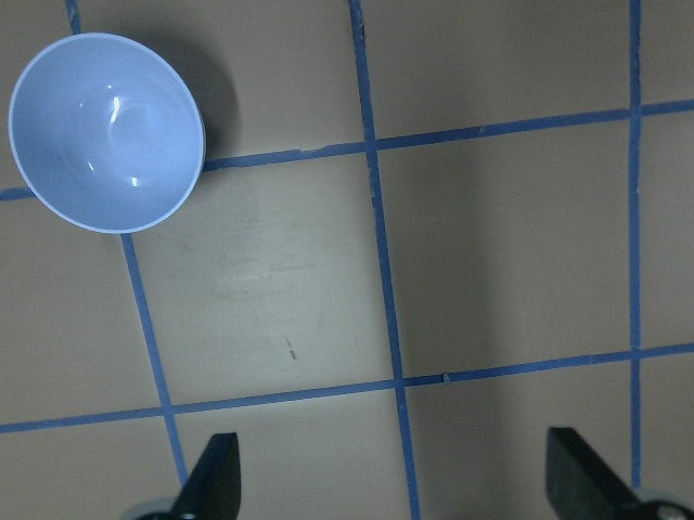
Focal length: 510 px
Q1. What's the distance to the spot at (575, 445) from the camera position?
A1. About 12.9 cm.

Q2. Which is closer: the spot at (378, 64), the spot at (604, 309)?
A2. The spot at (378, 64).

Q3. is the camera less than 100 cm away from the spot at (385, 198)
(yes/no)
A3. Yes.

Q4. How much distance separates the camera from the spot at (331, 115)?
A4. About 45.7 cm.

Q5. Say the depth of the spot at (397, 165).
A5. About 47.1 cm.

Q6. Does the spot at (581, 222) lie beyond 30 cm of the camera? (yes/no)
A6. Yes.

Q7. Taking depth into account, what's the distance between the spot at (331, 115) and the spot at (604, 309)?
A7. About 33.3 cm.

